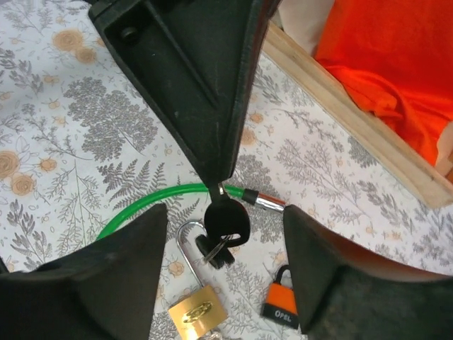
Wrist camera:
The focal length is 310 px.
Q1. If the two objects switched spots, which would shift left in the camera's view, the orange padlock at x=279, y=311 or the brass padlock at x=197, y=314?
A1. The orange padlock

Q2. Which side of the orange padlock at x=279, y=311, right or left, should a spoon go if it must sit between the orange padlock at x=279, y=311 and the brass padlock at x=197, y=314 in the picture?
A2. Left

